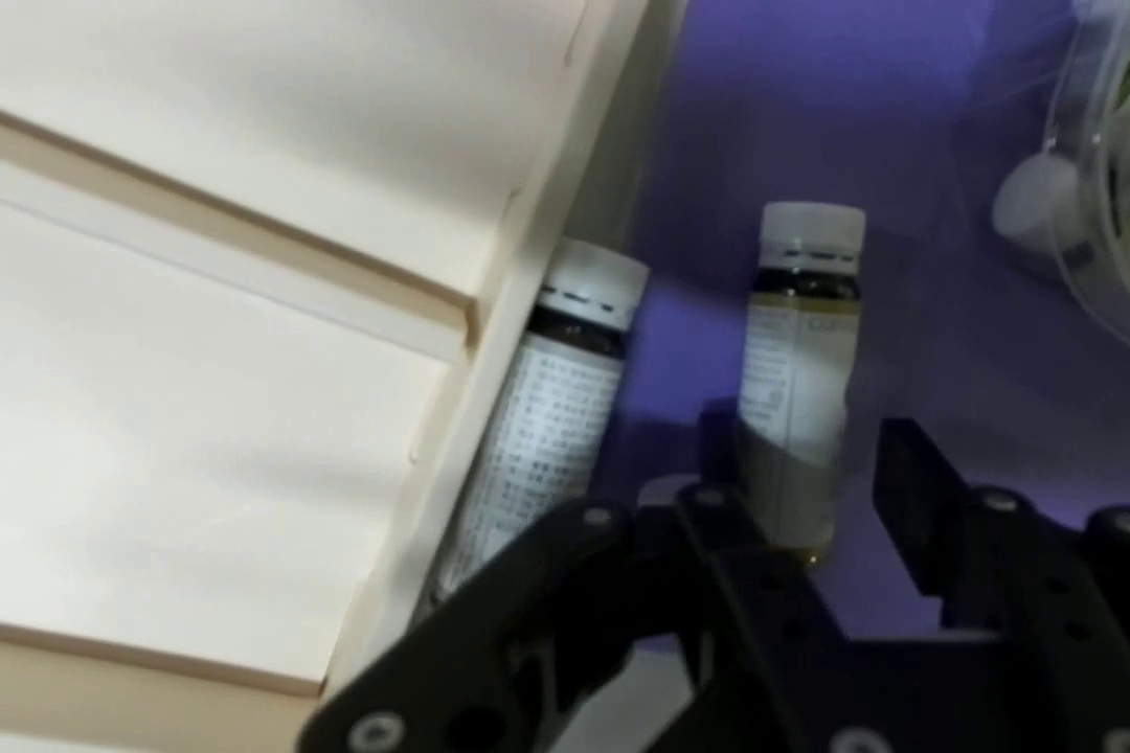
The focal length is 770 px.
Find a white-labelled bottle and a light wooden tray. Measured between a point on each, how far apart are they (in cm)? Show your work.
White-labelled bottle: at (796, 367), depth: about 15.5 cm
Light wooden tray: at (210, 460), depth: about 14.8 cm
Gap across the image: about 11.5 cm
Depth gap = 15.5 - 14.8 = 0.7 cm
Total distance = sqrt(gap across the image^2 + depth gap^2) = sqrt(11.5^2 + 0.7^2) = 11.5 cm
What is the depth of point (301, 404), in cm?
15.2
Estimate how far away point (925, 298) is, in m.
0.195
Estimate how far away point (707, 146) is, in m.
0.170
